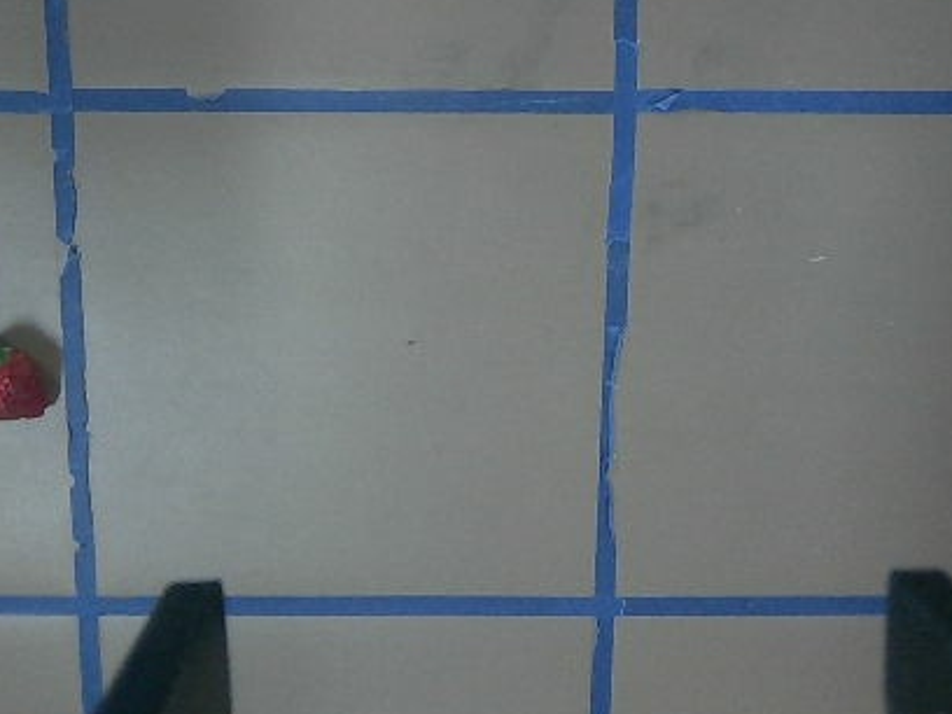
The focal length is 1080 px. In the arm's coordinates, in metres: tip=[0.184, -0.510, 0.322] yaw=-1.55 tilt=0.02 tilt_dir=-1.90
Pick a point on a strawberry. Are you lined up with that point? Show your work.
Strawberry: pixel (1, 381)
Spot straight below the gripper: (490, 262)
Offset right in the image ≈ -0.210 m
Offset up in the image ≈ -0.041 m
Image right, in the arm's axes = (cos(yaw), sin(yaw)) = (cos(-1.55), sin(-1.55)) = (0.021, -1.000)
Image up, in the arm's axes = (-sin(yaw), cos(yaw)) = (1.000, 0.021)
Move = offset right × image right + offset up × image up = -0.210 × (0.021, -1.000) + (-0.041) × (1.000, 0.021) = (-0.045, 0.209) m
Goal = tip + move = (0.184, -0.510) + (-0.045, 0.209) = (0.139, -0.301) m
Distance to move = √((-0.045)² + 0.209²) = 0.214 m
Lined up (within 0.02 m)? 0.214 ≥ 0.02, so no
